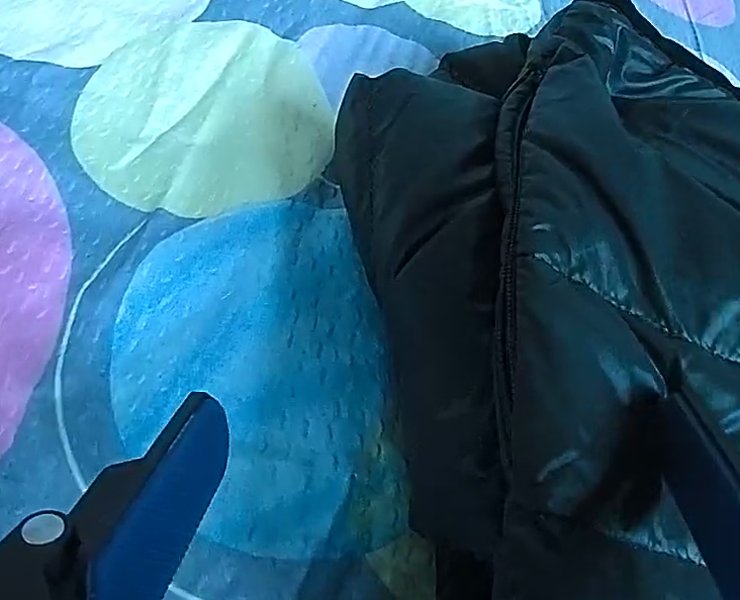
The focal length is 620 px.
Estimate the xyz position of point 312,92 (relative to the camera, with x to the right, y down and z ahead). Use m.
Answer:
(-0.024, -0.081, 0.235)

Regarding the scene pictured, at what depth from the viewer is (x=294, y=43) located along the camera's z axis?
0.248m

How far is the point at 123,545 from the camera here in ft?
0.252

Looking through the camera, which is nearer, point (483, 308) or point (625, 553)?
point (625, 553)

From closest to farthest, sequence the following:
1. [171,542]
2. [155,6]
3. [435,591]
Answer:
[171,542] < [435,591] < [155,6]

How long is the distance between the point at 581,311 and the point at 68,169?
16.4 cm

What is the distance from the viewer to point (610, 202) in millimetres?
133

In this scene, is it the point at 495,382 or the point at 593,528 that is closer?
the point at 593,528

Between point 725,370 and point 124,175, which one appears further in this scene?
point 124,175

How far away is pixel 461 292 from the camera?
5.45 inches

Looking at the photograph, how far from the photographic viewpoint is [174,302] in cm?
16.9

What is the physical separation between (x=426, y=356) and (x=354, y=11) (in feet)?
0.660

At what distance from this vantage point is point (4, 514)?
12.8 centimetres

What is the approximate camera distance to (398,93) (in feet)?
0.570

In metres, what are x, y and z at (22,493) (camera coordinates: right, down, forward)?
(-0.087, 0.049, 0.133)

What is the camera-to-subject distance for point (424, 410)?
0.447 feet

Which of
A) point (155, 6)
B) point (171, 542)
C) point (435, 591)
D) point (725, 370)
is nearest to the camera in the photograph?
point (171, 542)

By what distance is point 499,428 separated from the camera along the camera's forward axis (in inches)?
4.63

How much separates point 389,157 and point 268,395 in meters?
0.071

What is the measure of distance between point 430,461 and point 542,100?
95 millimetres

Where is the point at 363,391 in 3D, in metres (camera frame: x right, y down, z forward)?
(-0.002, 0.024, 0.166)

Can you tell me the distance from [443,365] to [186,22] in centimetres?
19.2

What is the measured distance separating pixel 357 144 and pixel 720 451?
0.432 ft
